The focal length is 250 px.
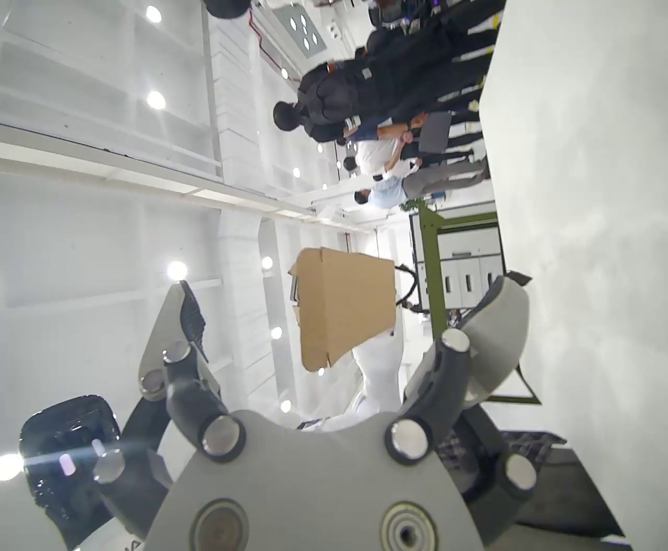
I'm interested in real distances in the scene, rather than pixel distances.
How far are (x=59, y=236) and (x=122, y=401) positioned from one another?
2.272 meters

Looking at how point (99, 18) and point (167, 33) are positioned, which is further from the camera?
point (167, 33)

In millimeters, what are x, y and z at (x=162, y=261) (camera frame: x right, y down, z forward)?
(-2657, 15, 3864)

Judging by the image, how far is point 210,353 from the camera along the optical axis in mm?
4094

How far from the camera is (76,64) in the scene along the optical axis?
3.126 meters

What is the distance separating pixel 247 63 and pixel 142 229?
4.162 metres

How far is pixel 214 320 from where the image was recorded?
4.275m

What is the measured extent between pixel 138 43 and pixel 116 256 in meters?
3.705

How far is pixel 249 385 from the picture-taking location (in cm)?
427.1

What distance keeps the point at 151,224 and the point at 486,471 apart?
15.686 ft

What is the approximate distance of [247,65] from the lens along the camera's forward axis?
513.9 cm

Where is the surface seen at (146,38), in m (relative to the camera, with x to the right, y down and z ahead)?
(-3.216, -3.868, 3.976)

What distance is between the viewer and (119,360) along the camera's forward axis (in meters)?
3.116

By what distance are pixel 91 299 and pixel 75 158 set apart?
6.026 ft

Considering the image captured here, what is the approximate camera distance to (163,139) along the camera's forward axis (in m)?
4.152

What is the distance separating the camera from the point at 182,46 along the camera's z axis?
4.458m

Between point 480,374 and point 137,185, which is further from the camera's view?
point 137,185

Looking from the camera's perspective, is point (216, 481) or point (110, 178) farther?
point (110, 178)

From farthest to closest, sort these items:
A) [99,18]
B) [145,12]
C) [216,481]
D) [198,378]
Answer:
1. [145,12]
2. [99,18]
3. [198,378]
4. [216,481]

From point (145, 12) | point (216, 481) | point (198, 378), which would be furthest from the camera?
point (145, 12)

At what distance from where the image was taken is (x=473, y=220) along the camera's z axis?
2.660ft

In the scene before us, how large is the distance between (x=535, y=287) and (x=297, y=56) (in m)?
7.748

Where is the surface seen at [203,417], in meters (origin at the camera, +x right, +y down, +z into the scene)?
(-0.033, 0.041, 0.062)
